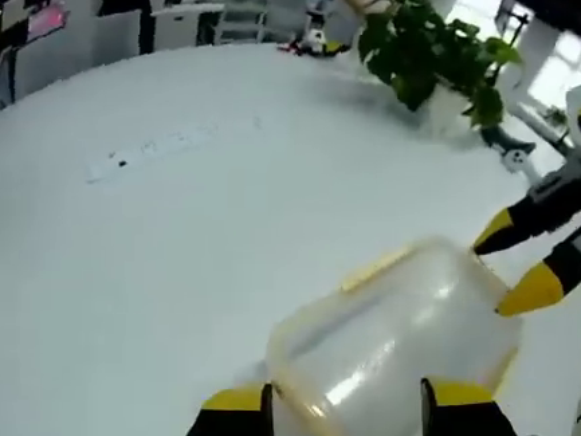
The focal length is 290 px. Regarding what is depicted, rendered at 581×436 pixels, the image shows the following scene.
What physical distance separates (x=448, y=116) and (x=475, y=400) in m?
0.56

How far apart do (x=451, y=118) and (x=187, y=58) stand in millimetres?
669

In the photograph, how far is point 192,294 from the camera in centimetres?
21.4

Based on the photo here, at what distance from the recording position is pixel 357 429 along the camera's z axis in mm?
153

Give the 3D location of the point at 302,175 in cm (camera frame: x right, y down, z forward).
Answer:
(1.4, -5.2, 34.4)

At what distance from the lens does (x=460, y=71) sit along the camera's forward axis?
43.3cm

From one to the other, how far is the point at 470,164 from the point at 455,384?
53.8 cm

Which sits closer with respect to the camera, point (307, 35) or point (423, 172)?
point (423, 172)

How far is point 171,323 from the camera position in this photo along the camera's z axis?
19.4 centimetres

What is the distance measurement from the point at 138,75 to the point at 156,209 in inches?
18.96

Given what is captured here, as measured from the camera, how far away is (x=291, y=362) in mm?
187

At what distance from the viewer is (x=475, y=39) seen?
410 mm

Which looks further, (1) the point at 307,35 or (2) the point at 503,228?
(1) the point at 307,35

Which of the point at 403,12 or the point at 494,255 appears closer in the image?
the point at 494,255

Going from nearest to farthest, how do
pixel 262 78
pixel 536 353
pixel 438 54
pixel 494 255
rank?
pixel 536 353
pixel 494 255
pixel 438 54
pixel 262 78

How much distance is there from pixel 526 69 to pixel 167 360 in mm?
5489

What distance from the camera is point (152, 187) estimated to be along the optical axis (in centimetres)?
29.2

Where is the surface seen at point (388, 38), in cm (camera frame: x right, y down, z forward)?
(16.8, -35.8, 45.2)

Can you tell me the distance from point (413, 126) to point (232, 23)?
238.0 cm

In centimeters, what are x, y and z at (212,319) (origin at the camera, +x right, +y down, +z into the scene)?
(-6.2, 7.5, 20.2)

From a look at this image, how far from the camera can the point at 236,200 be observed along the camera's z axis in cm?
29.5

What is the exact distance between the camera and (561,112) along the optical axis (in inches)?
91.29

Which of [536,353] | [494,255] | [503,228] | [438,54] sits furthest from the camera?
[438,54]
